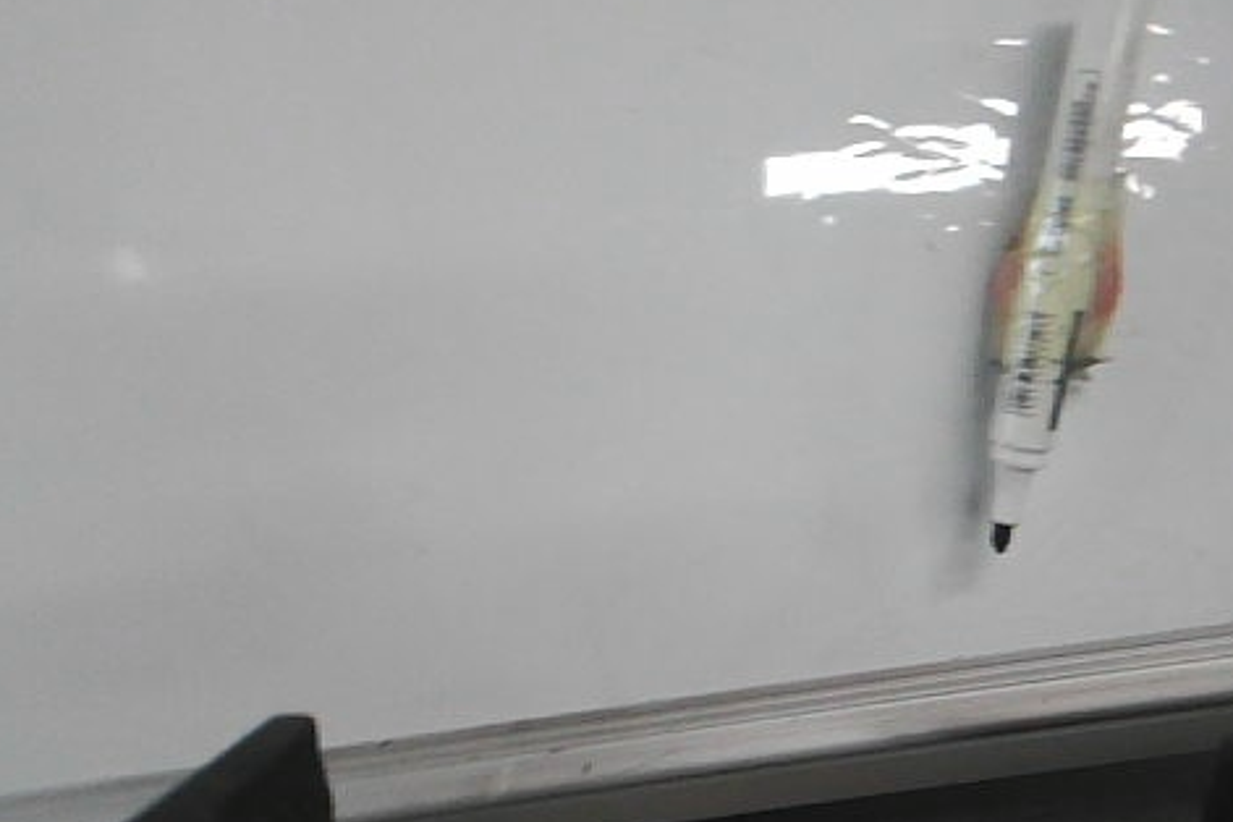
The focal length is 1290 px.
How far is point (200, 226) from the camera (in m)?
0.30
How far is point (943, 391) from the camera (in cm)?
31.0
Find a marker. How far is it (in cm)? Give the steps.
Position in the image: (1074, 189)
Opposite edges: (1022, 234), (1099, 250)
Size in the image = √((1099 - 1022)² + (250 - 234)²) = 79 px
Physical size ≈ 1.8 cm
Depth = focal length × physical size / size in the image = 1290 × 1.8 / 79 = 29.4 cm
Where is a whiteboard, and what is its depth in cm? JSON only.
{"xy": [459, 294], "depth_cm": 30.3}
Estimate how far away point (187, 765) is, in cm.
31.6
